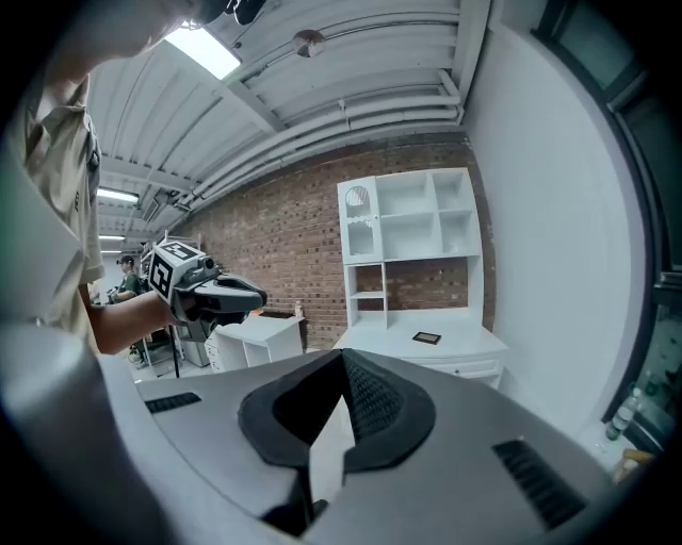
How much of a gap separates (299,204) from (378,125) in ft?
3.825

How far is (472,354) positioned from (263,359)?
4.914 feet

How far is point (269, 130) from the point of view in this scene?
4.147ft

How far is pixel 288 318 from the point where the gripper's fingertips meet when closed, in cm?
170.0

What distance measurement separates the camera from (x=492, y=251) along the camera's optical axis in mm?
1148

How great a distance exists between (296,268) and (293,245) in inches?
10.43

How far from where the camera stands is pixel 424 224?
1.252 m

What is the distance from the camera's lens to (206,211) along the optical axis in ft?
7.622

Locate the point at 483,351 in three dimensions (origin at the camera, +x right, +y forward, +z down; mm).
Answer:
(742, 639, 431)

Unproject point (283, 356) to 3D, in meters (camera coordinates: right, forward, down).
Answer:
(-0.542, 1.327, 0.784)

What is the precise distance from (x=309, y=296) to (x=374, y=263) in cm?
87.3

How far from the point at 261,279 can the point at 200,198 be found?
1.810 metres

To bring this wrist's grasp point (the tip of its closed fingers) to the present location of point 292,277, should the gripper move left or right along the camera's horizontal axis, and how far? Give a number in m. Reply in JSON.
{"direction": "left", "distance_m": 0.562}

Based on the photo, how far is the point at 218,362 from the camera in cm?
144.9

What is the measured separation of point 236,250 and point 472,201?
8.917 ft

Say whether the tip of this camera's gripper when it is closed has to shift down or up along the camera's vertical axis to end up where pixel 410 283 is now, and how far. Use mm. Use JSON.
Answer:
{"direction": "down", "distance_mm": 65}

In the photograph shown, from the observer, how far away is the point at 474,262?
3.362 ft

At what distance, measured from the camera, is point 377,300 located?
146.3 cm

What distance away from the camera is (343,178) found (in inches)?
60.54

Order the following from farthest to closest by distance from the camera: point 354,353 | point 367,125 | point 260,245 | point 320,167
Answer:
point 260,245 → point 320,167 → point 367,125 → point 354,353

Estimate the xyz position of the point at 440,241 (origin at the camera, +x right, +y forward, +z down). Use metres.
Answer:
(0.681, 1.018, -0.207)

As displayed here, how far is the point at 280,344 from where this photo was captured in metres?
1.301

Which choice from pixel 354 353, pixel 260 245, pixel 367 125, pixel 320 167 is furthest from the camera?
pixel 260 245

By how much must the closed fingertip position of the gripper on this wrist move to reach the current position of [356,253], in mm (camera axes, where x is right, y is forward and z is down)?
(107, 1097, -180)

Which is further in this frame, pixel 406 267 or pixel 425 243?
pixel 406 267

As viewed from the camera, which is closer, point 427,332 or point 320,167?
point 427,332

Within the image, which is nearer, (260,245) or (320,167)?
(320,167)
